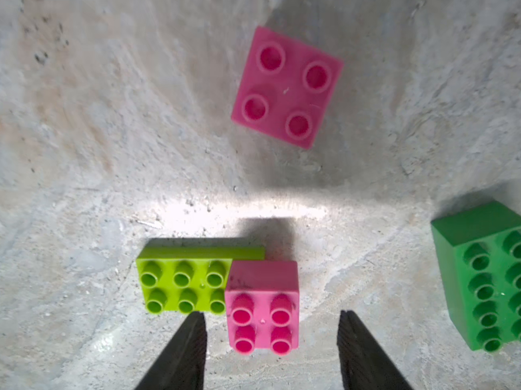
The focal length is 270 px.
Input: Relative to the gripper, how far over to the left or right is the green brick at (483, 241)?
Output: Close to 9.2 cm to the right.
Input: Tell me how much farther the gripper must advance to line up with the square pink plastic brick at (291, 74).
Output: About 3.5 cm along the axis.
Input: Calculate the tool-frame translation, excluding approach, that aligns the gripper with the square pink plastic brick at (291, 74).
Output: Move 0.7 cm to the right and 7.4 cm up.
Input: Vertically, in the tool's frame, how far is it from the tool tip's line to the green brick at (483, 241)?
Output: That's 1.1 cm up, gripper frame.
